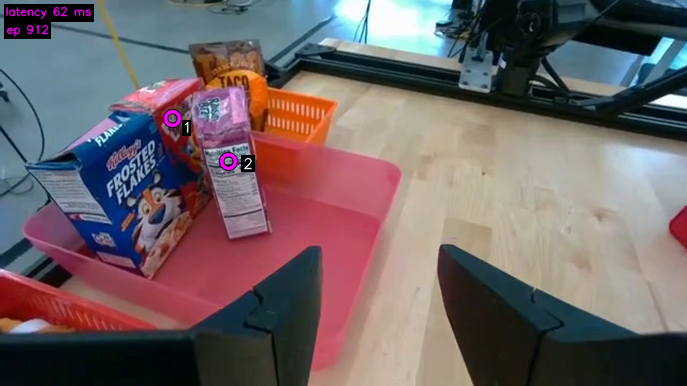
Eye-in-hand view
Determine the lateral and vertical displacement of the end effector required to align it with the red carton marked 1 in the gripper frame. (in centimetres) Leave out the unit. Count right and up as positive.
-15.7, 1.8
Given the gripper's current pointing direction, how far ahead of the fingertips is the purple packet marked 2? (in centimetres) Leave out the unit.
15.8
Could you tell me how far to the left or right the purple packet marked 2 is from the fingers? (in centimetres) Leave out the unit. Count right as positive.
-9.9
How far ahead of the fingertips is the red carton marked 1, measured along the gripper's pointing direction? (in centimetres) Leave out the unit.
19.9
